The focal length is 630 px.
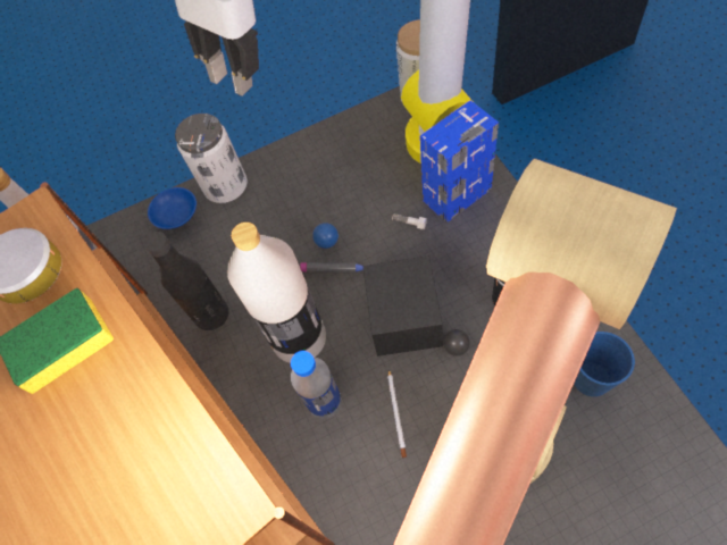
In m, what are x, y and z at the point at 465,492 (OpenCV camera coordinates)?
(0.072, 0.156, 0.449)

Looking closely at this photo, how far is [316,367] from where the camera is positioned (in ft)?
2.678

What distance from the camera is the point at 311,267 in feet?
3.418

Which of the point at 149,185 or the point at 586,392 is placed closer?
the point at 586,392

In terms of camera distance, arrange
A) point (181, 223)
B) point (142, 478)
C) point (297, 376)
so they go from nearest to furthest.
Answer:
1. point (142, 478)
2. point (297, 376)
3. point (181, 223)

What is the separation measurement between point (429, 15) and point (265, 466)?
0.678 m

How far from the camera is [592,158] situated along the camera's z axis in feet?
7.248

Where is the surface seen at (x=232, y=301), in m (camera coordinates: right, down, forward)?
(-0.217, 0.048, 1.045)

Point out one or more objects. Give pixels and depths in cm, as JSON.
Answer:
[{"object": "pencil", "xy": [397, 416], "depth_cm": 91.6}, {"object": "bottle", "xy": [187, 284], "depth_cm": 90.0}, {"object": "ball", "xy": [456, 342], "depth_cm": 92.6}, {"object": "marker", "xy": [329, 267], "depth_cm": 103.8}]

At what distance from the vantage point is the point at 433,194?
1043 millimetres

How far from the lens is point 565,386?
452 millimetres

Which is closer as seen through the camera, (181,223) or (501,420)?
(501,420)

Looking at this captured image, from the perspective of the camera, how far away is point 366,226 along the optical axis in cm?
108.6

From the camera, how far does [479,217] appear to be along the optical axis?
1068mm

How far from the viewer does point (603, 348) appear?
88.4 cm

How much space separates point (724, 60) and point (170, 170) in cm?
211.2

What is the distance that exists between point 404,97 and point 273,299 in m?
0.475

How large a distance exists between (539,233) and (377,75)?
7.259ft
